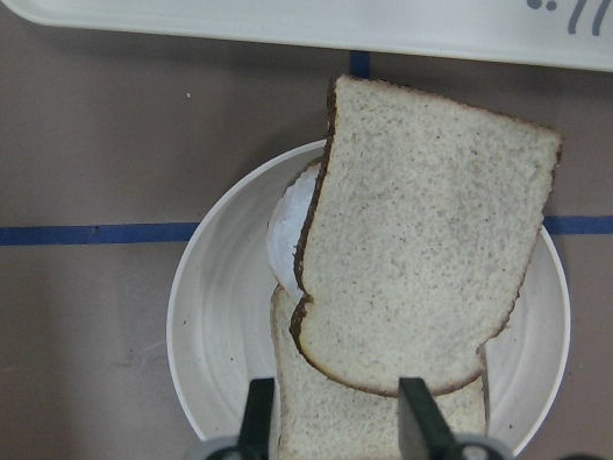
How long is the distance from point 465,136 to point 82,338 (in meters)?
0.223

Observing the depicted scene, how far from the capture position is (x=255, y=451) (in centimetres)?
11.5

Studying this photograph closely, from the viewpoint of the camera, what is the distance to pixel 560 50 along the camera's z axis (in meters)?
0.269

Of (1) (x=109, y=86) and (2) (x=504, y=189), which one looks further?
(1) (x=109, y=86)

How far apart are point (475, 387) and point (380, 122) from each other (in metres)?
0.144

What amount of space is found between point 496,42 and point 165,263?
203 millimetres

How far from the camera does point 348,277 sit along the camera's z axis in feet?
0.782

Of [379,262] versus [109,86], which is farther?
[109,86]

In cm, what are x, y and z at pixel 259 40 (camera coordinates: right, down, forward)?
(-2.3, -9.3, 26.1)

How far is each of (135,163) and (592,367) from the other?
0.886ft

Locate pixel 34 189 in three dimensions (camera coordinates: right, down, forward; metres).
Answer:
(-0.142, -0.021, 0.279)

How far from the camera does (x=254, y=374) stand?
0.293 meters

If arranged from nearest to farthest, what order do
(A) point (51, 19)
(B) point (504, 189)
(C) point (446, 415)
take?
(B) point (504, 189), (A) point (51, 19), (C) point (446, 415)

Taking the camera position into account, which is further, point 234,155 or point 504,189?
point 234,155

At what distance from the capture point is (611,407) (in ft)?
1.003

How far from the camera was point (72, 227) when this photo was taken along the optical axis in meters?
0.283

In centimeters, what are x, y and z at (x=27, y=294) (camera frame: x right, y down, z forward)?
(-15.0, 3.4, 28.9)

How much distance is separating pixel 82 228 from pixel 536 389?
0.817 feet

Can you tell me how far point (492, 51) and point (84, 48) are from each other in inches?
8.03

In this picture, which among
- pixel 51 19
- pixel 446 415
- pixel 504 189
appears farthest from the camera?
pixel 446 415

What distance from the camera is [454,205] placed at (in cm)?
23.6

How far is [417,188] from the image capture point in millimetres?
235

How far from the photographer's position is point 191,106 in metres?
0.273
